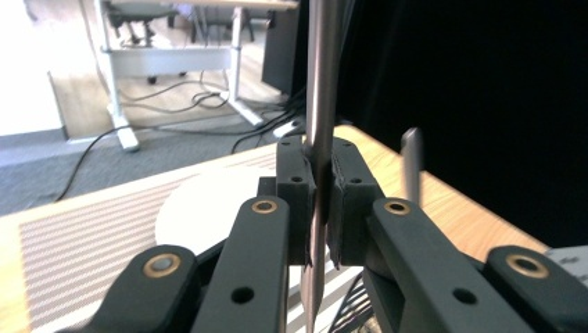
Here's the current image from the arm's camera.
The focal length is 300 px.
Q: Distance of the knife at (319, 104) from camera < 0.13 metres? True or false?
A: True
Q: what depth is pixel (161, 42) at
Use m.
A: I'd say 2.118 metres.
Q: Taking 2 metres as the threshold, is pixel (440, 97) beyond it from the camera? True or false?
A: False
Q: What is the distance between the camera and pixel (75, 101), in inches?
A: The camera is 73.2 inches from pixel (75, 101).
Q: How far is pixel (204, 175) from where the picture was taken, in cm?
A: Depth: 43.3 centimetres.
